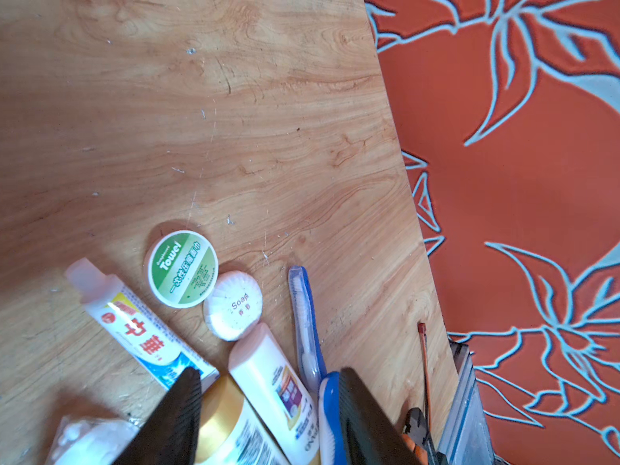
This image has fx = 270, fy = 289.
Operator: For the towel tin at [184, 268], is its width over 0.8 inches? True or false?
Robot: true
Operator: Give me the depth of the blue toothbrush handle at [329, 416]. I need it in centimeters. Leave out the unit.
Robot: 20.6
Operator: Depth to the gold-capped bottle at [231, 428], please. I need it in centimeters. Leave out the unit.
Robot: 16.2
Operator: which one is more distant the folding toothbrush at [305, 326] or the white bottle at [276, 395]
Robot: folding toothbrush
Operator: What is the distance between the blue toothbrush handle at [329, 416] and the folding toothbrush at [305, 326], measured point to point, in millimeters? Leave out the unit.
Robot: 64
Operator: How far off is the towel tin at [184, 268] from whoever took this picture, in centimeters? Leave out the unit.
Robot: 16.8
